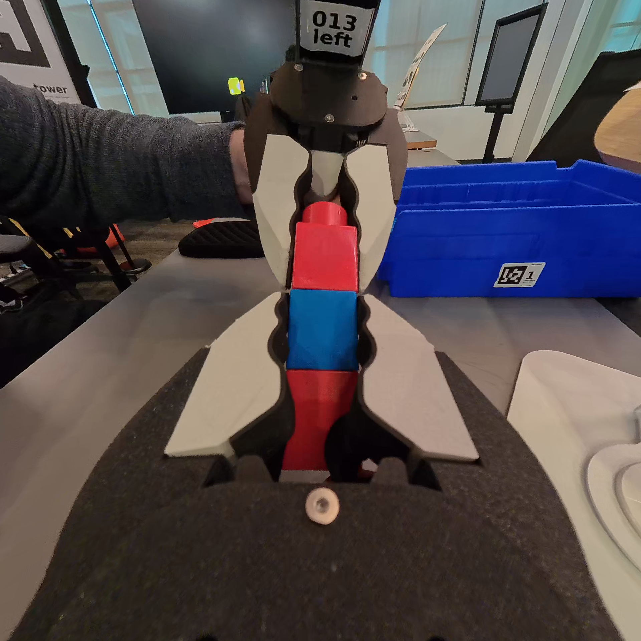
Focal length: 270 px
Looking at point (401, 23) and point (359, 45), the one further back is point (401, 23).
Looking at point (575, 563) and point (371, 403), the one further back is point (371, 403).
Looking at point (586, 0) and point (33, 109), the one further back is point (586, 0).
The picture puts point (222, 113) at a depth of 316.9 centimetres.
